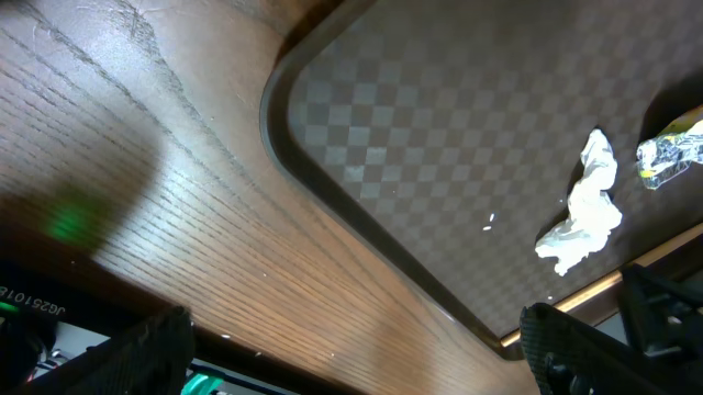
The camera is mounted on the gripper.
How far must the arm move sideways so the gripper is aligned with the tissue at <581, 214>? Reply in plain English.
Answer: 17.8 centimeters right, approximately.
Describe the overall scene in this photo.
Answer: A dark tray with a checkered pattern sits on a brown wooden surface, seen from above. A crumpled white piece of paper or tissue, a few small white bits and a shiny crumpled wrapper lie on the tray. Dark parts of the gripper show along the lower edge of the picture.
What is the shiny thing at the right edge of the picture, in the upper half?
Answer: A crumpled, shiny wrapper
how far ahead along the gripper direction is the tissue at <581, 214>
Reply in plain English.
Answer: I'd say 17.2 centimeters.
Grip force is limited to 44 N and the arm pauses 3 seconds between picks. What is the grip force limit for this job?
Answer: The grip force limit is 44 N.
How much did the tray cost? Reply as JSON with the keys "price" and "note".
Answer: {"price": null, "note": "The photo doesn't show what the tray cost, so I can't tell."}
